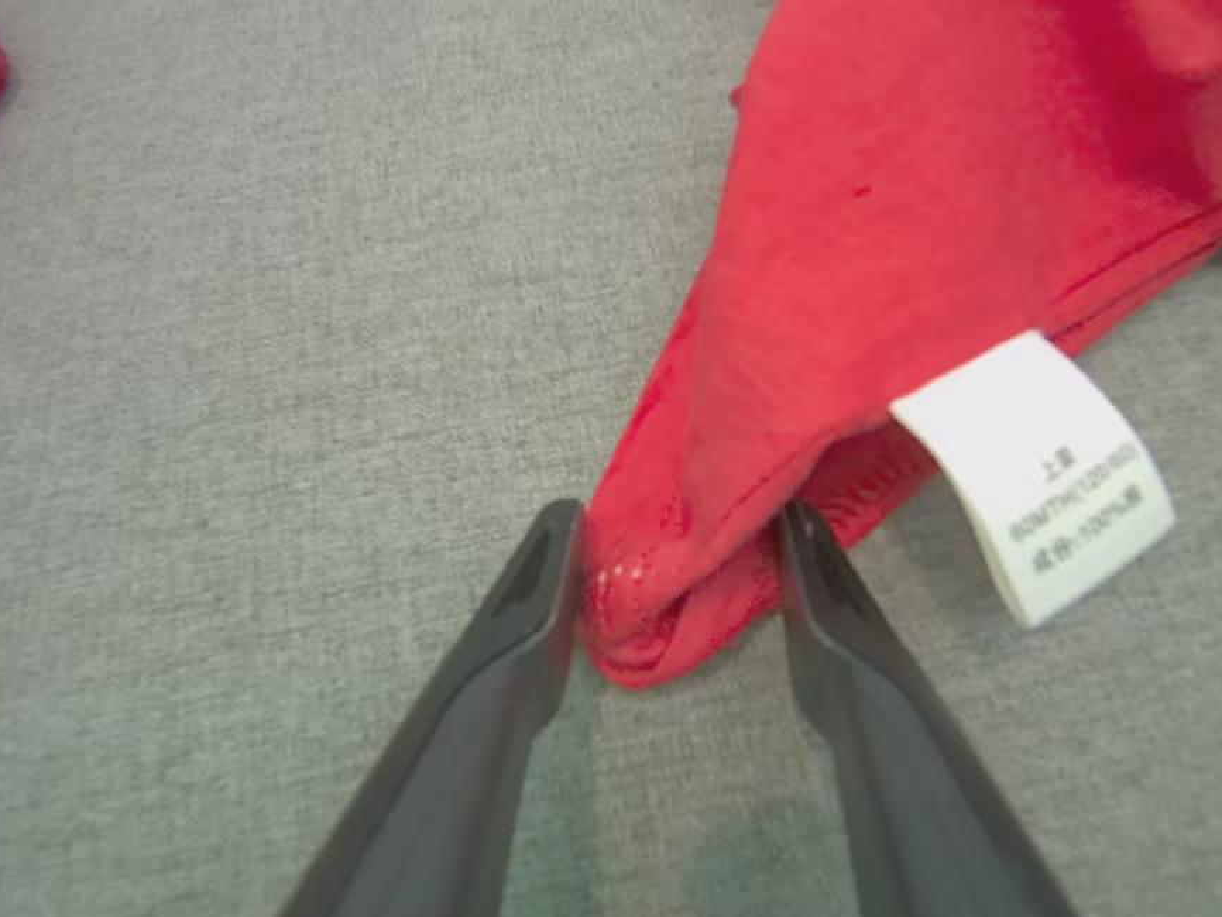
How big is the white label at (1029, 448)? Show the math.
Real size ≈ 3.2 cm
Edge pixels: (976, 358), (1108, 579)
Size in the image = √((1108 − 976)² + (579 − 358)²) = 257 px
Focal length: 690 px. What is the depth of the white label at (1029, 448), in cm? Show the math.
Depth = focal length × real size ÷ size in the image = 690 × 3.2 ÷ 257 = 8.6 cm
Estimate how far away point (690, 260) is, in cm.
12.8
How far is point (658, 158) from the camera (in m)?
0.139
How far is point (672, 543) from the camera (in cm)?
9.4
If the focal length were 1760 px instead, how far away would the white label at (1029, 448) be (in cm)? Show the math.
Depth = focal length × real size ÷ size in the image = 1760 × 3.2 ÷ 257 = 21.9 cm
